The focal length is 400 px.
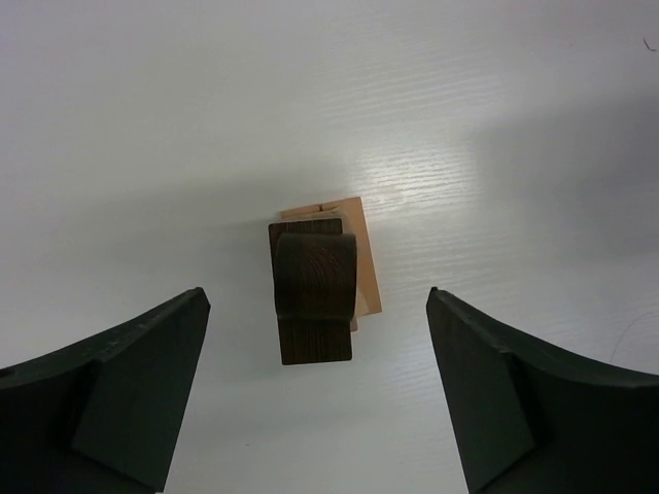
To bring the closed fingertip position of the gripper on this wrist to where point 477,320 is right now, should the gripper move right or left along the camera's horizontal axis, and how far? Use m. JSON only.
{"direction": "right", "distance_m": 0.045}

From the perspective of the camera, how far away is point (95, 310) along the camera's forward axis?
0.887ft

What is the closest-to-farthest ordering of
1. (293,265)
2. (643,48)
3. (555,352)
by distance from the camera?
(555,352)
(293,265)
(643,48)

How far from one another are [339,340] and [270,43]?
0.189m

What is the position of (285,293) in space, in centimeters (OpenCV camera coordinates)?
(-1.9, 1.9, 16.3)

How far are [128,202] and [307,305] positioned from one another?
16.6 centimetres

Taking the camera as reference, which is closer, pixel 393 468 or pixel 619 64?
pixel 619 64

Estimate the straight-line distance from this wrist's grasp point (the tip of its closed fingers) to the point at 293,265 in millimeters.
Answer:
19

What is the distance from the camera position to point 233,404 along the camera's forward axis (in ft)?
0.913

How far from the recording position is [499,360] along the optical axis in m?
0.085

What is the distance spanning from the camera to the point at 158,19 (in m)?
0.248

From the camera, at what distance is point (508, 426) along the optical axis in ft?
0.270

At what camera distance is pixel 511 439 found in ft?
0.265

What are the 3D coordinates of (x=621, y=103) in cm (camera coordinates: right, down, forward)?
(18.2, -9.1, 25.2)

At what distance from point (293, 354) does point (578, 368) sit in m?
0.116

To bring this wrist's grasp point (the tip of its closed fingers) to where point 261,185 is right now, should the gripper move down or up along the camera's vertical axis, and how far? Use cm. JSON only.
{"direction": "up", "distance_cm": 5.8}

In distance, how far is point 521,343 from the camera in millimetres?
91

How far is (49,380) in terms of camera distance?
2.65 inches

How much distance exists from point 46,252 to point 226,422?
167 millimetres

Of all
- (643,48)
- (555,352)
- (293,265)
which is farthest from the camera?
(643,48)

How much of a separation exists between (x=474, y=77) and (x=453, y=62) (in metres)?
0.016

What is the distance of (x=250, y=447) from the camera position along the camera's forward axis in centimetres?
28.2

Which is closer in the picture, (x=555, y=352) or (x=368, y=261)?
(x=555, y=352)

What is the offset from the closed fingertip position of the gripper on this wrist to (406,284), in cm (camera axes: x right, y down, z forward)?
(5.5, 0.6, 11.8)

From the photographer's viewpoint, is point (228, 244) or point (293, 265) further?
point (228, 244)

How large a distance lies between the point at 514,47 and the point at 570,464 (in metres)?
0.254

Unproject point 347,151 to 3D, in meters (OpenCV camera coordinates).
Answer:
(0.009, -0.061, 0.257)
